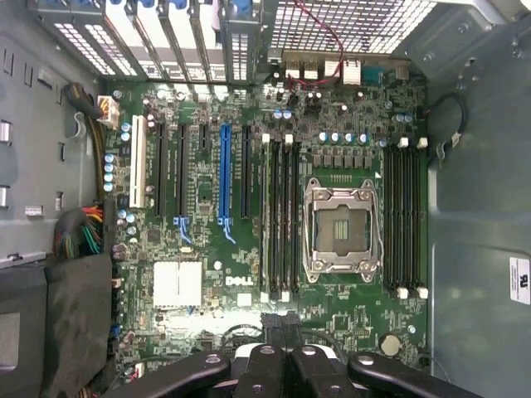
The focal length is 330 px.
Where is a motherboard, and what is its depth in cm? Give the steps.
Pixel: (266, 198)
Edge pixels: (112, 219), (425, 219)
Apparent size = 425 - 112 = 313 px
Real size ≈ 31.4 cm
Depth = focal length · real size / apparent size = 330 · 31.4 / 313 = 33.1 cm
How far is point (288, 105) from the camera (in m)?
0.331
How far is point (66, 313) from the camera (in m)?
0.218
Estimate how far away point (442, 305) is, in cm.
31.5
